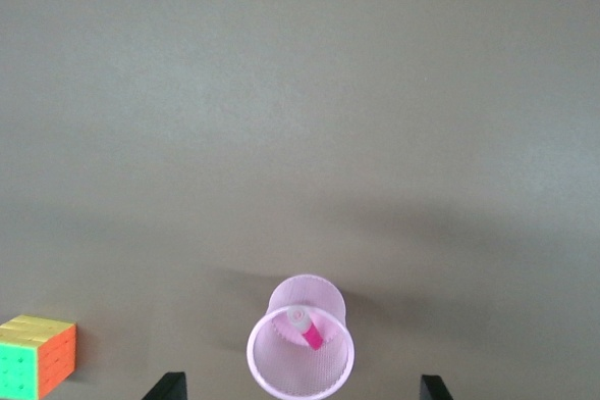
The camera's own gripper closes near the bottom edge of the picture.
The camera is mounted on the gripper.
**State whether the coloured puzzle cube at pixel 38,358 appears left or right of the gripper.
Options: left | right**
left

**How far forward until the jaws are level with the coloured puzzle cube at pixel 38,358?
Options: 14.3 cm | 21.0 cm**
21.0 cm

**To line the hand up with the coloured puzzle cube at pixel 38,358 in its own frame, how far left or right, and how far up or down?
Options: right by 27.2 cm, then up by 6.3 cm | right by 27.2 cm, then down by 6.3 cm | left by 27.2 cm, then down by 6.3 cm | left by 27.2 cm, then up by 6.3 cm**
left by 27.2 cm, then down by 6.3 cm

